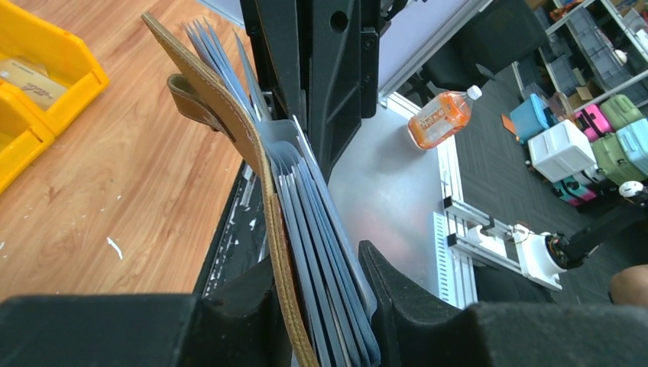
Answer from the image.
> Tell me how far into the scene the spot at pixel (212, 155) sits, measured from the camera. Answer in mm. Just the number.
549
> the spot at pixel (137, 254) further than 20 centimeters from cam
Yes.
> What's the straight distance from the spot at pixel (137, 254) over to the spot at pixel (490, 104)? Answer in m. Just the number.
3.893
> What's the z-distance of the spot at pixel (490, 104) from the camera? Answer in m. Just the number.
3.607
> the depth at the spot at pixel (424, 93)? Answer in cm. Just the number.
238.7
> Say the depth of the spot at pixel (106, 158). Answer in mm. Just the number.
458
